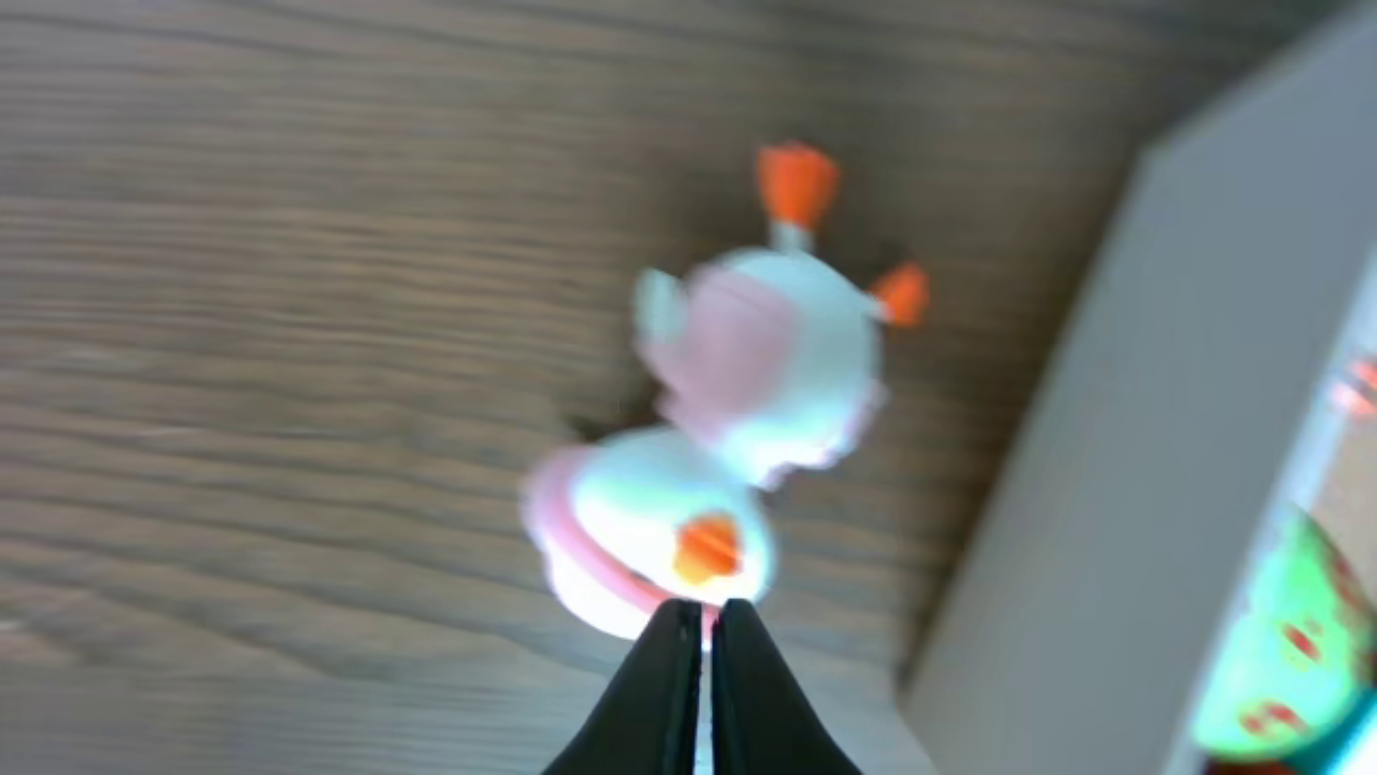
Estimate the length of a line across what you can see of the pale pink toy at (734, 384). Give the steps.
Real size ~ 10.4 cm
Edge pixels: (587, 622), (814, 256)
Size in the image = sqrt((814 - 587)**2 + (622 - 256)**2) = 431 px
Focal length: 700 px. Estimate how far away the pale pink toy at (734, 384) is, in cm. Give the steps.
Distance from the camera = focal length * real size / size in the image = 700 * 10.4 / 431 = 16.9 cm
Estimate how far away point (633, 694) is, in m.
0.068
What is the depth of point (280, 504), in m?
0.210
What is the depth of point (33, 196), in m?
0.221
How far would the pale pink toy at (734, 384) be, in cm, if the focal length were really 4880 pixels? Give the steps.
Distance from the camera = focal length * real size / size in the image = 4880 * 10.4 / 431 = 117.8 cm
